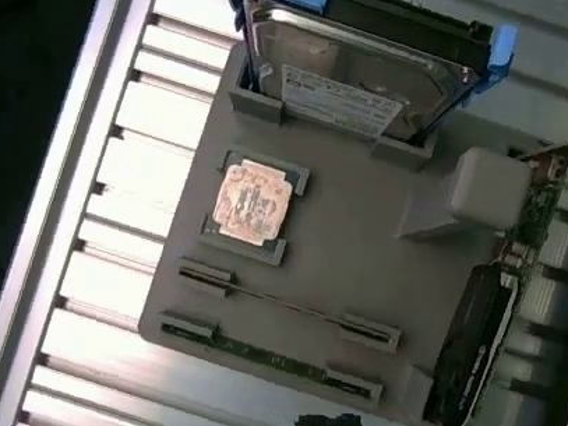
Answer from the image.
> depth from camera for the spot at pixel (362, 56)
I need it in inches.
9.1 in
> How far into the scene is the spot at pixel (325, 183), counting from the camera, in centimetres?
36.2 cm
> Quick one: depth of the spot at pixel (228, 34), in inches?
14.9 in
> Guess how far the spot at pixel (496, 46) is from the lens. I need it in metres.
0.211 m
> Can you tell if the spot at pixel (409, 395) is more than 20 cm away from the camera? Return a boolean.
true
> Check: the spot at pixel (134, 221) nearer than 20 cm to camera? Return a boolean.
false
